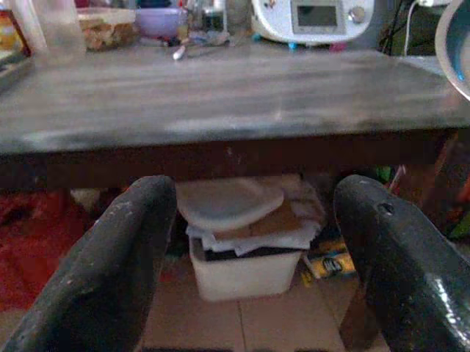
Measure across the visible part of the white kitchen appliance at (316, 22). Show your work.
Actual size ~ 25.8 cm
Edge pixels: (252, 22), (369, 22)
Size in pixels = 369 - 252 = 117 px
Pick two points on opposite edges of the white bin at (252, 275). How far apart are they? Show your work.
Actual size ~ 29.1 cm
Edge pixels: (193, 269), (291, 280)
Size in pixels = sqrt((291 - 193)**2 + (280 - 269)**2) = 99 px
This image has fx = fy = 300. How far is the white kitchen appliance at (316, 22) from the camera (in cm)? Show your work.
Distance = focal length * actual size / size in pixels = 300 * 25.8 / 117 = 66.2 cm
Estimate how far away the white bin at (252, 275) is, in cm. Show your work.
Distance = focal length * actual size / size in pixels = 300 * 29.1 / 99 = 88.2 cm
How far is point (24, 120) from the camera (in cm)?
32.4
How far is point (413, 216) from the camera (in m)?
0.070
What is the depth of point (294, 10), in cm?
64.3
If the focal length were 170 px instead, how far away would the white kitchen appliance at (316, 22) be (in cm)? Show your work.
Distance = focal length * actual size / size in pixels = 170 * 25.8 / 117 = 37.5 cm
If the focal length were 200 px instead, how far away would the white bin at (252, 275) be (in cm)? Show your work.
Distance = focal length * actual size / size in pixels = 200 * 29.1 / 99 = 58.8 cm
